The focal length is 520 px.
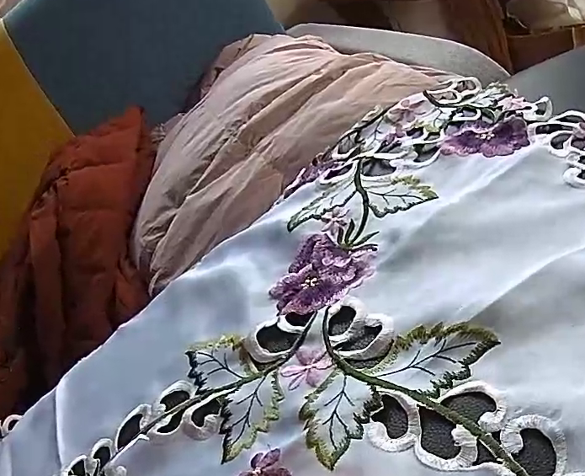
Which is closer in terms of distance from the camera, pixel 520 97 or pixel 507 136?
pixel 507 136

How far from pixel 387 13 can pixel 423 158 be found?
33.57 inches

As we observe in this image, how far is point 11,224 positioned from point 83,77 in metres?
0.259

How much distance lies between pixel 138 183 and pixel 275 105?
218mm

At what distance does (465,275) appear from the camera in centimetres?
24.1

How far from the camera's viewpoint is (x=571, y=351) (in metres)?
0.182

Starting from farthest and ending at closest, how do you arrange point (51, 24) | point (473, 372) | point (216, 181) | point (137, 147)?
point (51, 24), point (137, 147), point (216, 181), point (473, 372)

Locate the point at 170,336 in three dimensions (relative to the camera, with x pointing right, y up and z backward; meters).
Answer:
(-0.081, -0.060, -0.332)

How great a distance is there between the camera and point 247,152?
500mm

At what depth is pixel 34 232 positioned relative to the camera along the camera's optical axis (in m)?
0.573

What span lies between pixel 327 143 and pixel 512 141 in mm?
176

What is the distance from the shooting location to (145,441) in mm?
270

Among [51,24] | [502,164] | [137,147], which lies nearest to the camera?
[502,164]

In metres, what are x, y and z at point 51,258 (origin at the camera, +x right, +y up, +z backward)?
(-0.283, -0.005, -0.566)

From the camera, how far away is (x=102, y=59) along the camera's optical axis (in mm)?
777

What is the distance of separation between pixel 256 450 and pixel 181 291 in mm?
162

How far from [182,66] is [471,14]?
44.6 centimetres

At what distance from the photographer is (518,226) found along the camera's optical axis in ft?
0.825

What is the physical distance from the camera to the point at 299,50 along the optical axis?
58.7cm

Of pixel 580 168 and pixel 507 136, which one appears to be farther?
pixel 507 136

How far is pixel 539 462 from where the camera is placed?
0.513ft

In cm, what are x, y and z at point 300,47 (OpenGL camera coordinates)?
(0.0, 23.6, -60.9)

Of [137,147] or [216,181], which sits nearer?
[216,181]
